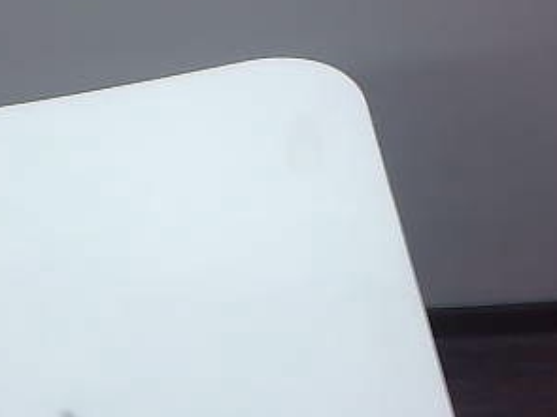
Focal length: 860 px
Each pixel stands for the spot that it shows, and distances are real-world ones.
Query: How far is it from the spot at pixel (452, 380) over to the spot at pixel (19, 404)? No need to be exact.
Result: Roughly 0.93 m in a straight line.
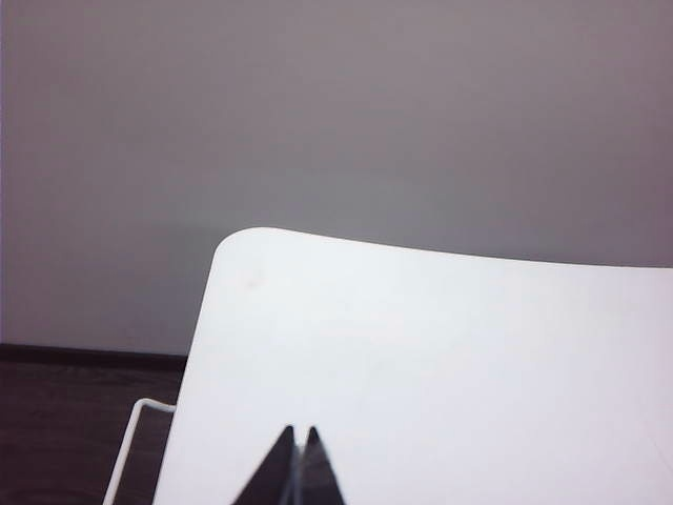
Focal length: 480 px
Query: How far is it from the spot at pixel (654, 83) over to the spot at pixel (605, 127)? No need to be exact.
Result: Roughly 0.09 m in a straight line.
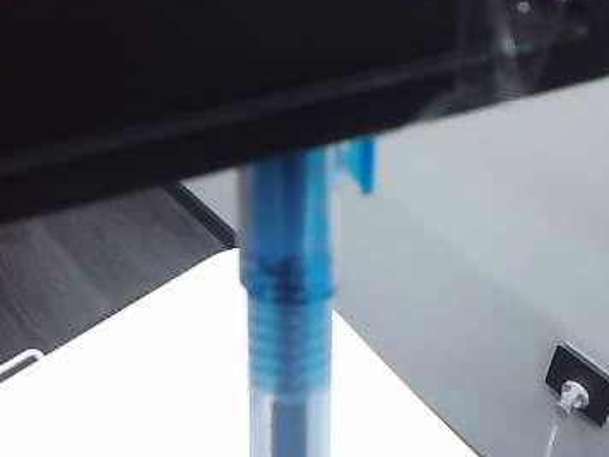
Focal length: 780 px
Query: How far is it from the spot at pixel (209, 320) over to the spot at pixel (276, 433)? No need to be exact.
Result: Roughly 0.51 m in a straight line.
